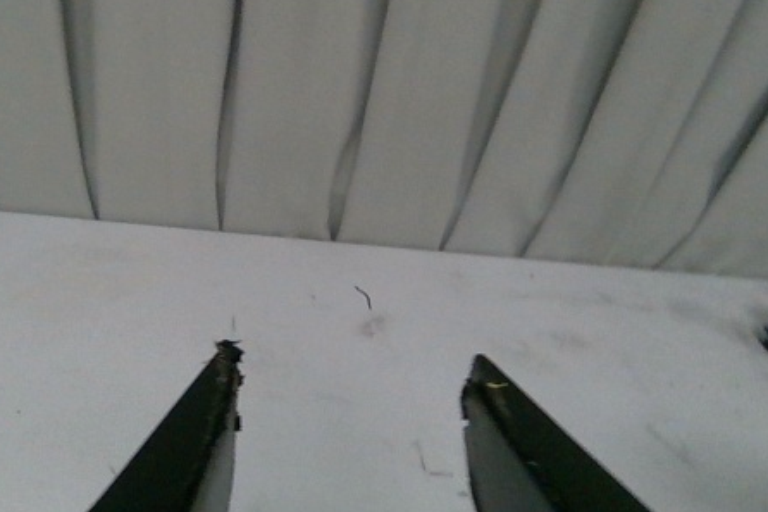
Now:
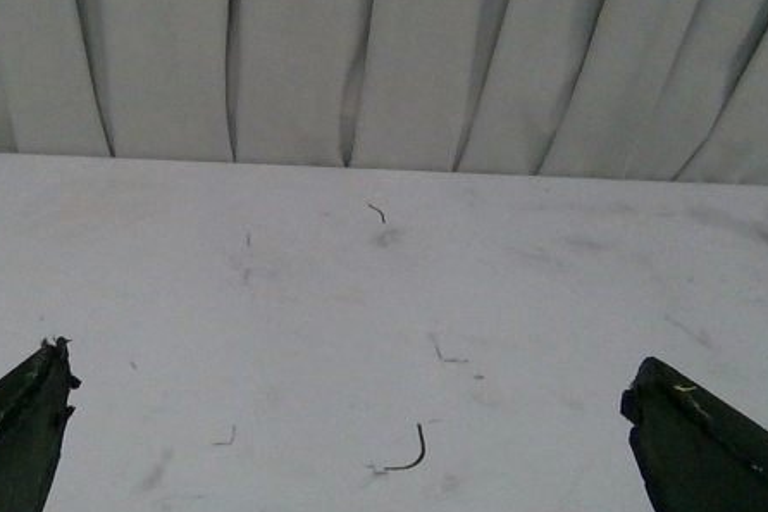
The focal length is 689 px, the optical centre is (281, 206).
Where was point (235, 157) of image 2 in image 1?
[221, 226]
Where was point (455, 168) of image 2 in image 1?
[442, 247]
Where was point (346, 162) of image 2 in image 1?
[333, 236]
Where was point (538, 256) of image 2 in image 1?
[523, 352]
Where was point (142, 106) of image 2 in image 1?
[130, 172]
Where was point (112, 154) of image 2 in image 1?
[97, 216]
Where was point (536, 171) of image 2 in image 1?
[522, 254]
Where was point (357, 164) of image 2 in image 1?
[344, 238]
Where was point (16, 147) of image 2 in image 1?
out of view
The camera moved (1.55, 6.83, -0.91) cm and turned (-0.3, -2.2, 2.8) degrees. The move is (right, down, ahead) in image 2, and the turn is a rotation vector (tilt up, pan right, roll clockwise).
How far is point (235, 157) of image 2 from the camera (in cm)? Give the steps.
Same point in image 1: (221, 226)
Lens distortion: small
Corrected for the turn = (221, 226) rotated by (0.3, 2.2, -2.8) degrees = (249, 225)
Parallax in y = 225 − 157 = 68 px
Pixels from centre = 225 − 206 = 19 px
Depth = (focal length × move down − pixels from centre × move ahead) / parallax = (689 × 6.83 − 19 × (-0.91)) / 68 = (4705.87 − (-17.29)) / 68 = 4723.16 / 68 = 69.5 cm
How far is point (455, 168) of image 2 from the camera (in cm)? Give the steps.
Same point in image 1: (442, 247)
Lens distortion: small
Corrected for the turn = (442, 247) rotated by (0.3, 2.2, -2.8) degrees = (472, 235)
Parallax in y = 235 − 168 = 67 px
Pixels from centre = 235 − 206 = 29 px
Depth = (focal length × move down − pixels from centre × move ahead) / parallax = (689 × 6.83 − 29 × (-0.91)) / 67 = (4705.87 − (-26.39)) / 67 = 4732.26 / 67 = 70.6 cm
